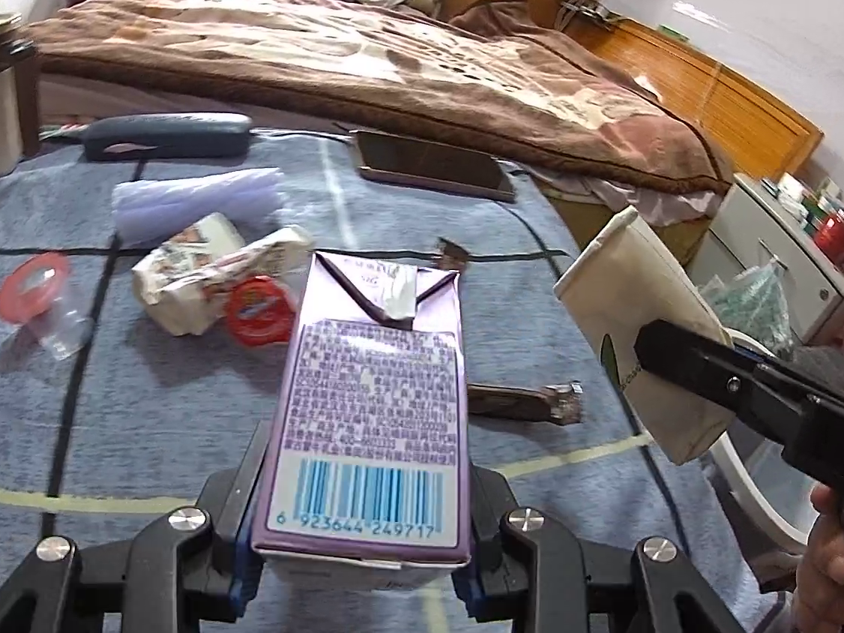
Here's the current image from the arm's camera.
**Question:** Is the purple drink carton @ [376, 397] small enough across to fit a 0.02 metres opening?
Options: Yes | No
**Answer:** No

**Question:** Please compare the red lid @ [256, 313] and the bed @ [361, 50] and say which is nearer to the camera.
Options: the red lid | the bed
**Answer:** the red lid

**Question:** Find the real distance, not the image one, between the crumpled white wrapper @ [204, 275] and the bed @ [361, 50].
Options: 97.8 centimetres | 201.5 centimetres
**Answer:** 97.8 centimetres

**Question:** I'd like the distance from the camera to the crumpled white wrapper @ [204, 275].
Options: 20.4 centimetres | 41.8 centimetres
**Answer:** 20.4 centimetres

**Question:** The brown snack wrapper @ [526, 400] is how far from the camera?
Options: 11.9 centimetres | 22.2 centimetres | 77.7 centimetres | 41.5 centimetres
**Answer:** 22.2 centimetres

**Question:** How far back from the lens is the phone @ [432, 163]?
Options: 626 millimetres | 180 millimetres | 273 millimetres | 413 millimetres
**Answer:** 413 millimetres

